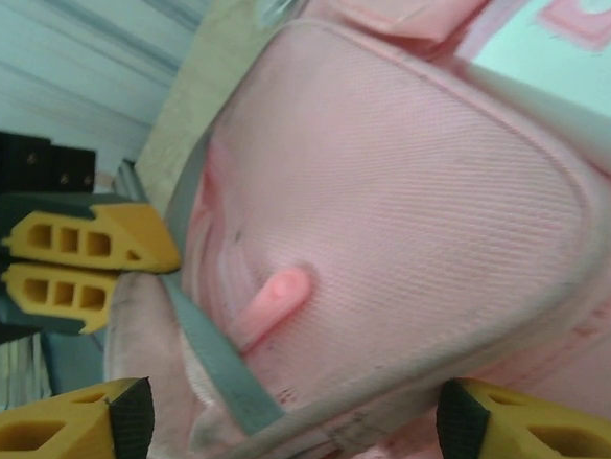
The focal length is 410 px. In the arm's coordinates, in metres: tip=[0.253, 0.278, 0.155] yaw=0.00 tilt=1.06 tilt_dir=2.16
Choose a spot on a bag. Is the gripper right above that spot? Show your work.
Bag: pixel (389, 237)
Going straight down, the gripper lands at: (295, 396)
Error right in the image ≈ 0.011 m
Error up in the image ≈ 0.043 m
Image right, in the arm's axes = (cos(yaw), sin(yaw)) = (cos(0.00), sin(0.00)) = (1.000, 0.000)
Image up, in the arm's axes = (-sin(yaw), cos(yaw)) = (0.000, 1.000)
Move = error right × image right + error up × image up = 0.011 × (1.000, 0.000) + 0.043 × (0.000, 1.000) = (0.011, 0.043) m
Goal = tip + move = (0.253, 0.278) + (0.011, 0.043) = (0.264, 0.321) m
Length of the move = √(0.011² + 0.043²) = 0.044 m
Lined up (within 0.02 m)? 0.044 ≥ 0.02, so no
